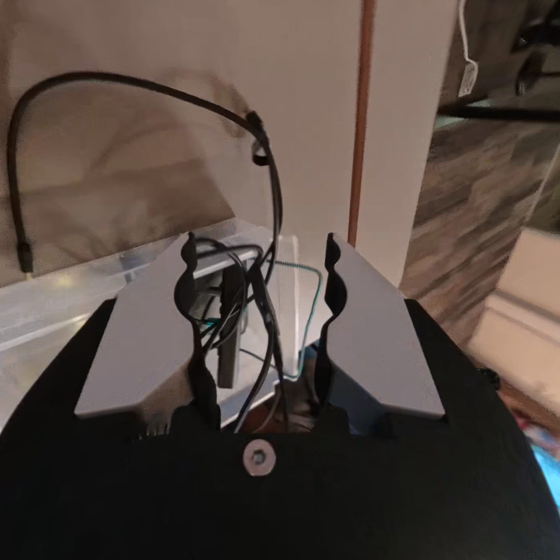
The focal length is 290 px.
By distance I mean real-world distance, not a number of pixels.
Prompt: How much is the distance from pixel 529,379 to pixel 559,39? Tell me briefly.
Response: Around 4.08 m.

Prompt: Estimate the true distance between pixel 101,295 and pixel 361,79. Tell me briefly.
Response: Roughly 0.37 m in a straight line.

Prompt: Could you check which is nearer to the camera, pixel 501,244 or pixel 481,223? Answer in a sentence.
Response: Pixel 481,223 sits closer.

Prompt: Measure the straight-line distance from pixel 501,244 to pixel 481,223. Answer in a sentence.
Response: My estimate is 0.85 m.

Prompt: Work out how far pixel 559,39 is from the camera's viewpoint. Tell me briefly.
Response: Roughly 1.48 m from the viewpoint.

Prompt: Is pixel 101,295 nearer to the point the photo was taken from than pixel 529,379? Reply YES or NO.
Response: YES

